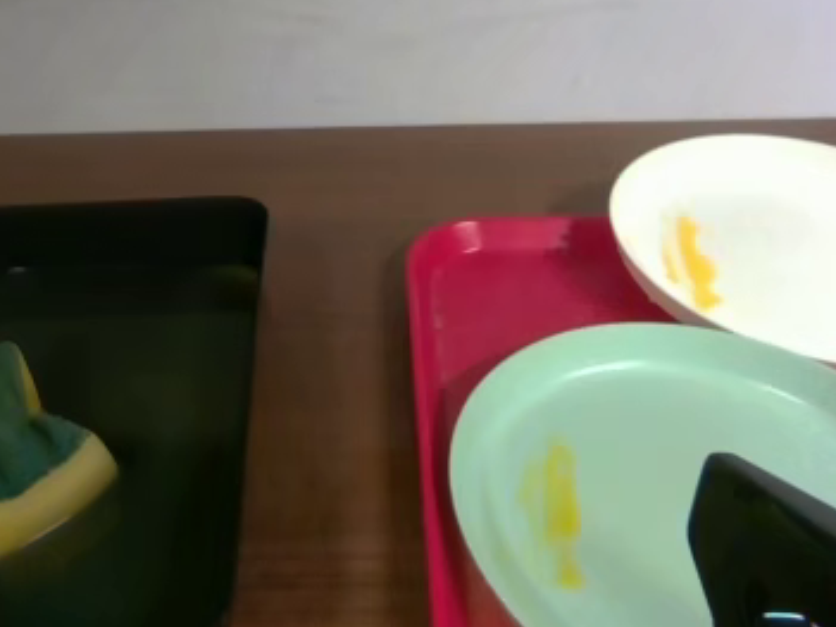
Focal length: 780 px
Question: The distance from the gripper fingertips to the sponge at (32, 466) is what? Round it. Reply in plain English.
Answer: Distance from the fingertips to the sponge at (32, 466): 26 cm.

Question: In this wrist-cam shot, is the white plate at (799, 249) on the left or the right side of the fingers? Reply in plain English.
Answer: With the gripper as reference, the white plate at (799, 249) sits to the right.

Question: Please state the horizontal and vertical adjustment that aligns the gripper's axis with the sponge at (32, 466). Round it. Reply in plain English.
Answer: To line the gripper up with the sponge at (32, 466) in its own frame, it should move 12 cm to the left and 16 cm down.

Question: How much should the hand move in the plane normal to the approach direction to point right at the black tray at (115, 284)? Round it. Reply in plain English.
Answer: To line the gripper up with the black tray at (115, 284) in its own frame, it should move 12 cm to the left and 15 cm down.

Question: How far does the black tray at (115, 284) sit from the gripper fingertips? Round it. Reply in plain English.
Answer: The gap from the gripper tips to the black tray at (115, 284) is around 36 cm.

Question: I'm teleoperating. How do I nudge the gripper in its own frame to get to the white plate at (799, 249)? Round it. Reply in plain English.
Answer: The hand-frame displacement from the fingertips to the white plate at (799, 249) is 26 cm to the right, 12 cm down and 30 cm forward.

